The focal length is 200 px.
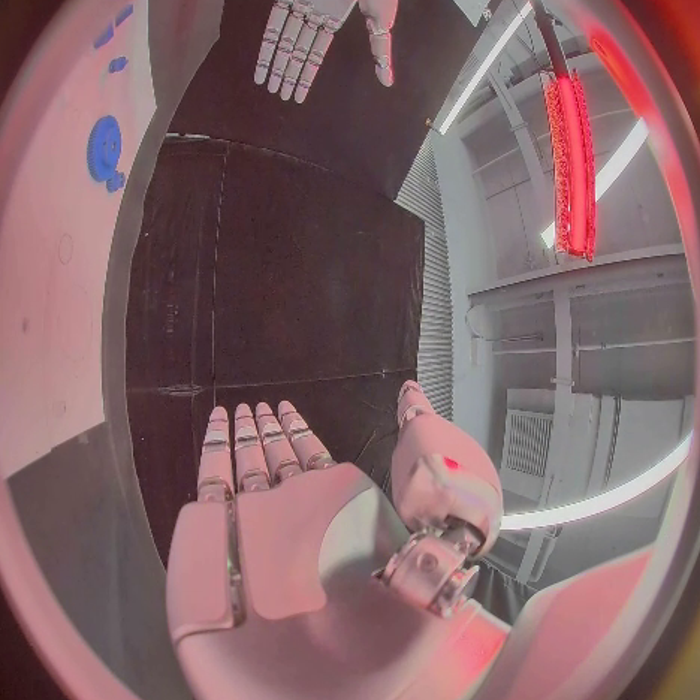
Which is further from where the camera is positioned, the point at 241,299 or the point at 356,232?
the point at 356,232

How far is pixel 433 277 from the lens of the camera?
137.4 centimetres

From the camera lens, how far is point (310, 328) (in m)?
0.82

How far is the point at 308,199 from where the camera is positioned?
2.618 feet

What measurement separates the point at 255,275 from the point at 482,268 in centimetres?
227.0

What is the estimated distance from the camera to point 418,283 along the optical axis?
1.19 m

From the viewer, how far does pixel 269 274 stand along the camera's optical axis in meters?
0.73

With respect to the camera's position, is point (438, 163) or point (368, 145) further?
point (438, 163)

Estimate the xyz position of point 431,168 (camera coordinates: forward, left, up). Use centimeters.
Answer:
(149.6, -76.8, 133.5)

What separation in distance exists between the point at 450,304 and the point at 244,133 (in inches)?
62.81

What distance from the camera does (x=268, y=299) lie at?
73.0 centimetres

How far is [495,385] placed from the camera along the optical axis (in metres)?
1.76

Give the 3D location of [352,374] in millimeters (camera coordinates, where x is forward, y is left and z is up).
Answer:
(930, -11, -92)

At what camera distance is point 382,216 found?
3.356 ft

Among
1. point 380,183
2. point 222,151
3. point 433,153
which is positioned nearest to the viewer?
point 222,151

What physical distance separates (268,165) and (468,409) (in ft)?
6.45

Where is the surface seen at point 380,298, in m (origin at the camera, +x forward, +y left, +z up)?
(1.021, -0.159, 0.211)

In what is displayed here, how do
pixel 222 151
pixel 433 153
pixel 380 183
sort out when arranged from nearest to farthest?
pixel 222 151 → pixel 380 183 → pixel 433 153

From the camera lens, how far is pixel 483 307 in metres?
1.82

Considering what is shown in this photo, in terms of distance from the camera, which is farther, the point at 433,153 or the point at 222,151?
the point at 433,153

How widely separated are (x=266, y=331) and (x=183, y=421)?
0.42 metres

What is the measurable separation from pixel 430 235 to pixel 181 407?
5.597 feet

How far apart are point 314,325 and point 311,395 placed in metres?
0.24
